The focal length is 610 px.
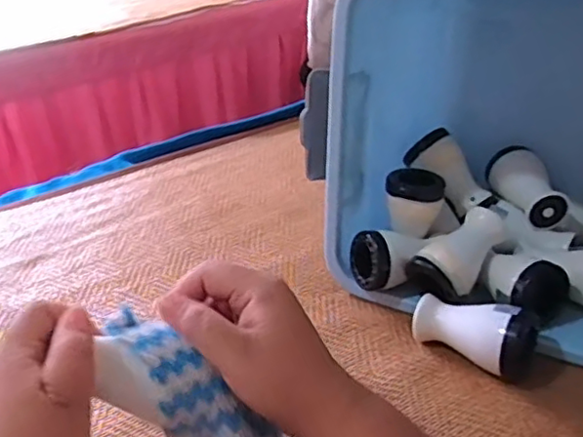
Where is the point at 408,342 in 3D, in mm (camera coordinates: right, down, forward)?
(106, 113, 557)

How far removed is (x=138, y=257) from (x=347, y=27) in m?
0.32

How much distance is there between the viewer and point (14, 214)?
0.73 m

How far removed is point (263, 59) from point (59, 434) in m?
1.28

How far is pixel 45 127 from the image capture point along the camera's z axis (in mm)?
1267

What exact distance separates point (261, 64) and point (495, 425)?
1169 mm

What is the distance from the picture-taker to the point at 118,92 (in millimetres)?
1315

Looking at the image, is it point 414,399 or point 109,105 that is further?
point 109,105

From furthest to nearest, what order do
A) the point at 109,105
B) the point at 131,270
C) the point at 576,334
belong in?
1. the point at 109,105
2. the point at 131,270
3. the point at 576,334

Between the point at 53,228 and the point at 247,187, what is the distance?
23.8 cm

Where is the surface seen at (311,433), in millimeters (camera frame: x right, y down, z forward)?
(11, 121, 343)

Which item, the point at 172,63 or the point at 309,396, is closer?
the point at 309,396

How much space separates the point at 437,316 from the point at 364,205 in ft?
0.49

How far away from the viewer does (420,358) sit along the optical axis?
54.0 cm

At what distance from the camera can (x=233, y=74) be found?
1.46 metres

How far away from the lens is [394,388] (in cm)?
50.8

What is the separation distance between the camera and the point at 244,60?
1.46 metres

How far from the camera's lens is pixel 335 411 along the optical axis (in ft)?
1.11

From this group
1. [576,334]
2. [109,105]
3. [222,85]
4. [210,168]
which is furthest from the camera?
[222,85]

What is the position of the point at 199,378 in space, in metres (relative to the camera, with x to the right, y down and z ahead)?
(-0.052, 0.091, 0.342)

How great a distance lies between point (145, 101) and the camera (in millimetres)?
1359

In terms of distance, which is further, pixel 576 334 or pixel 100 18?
pixel 100 18

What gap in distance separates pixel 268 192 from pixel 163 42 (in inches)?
27.31
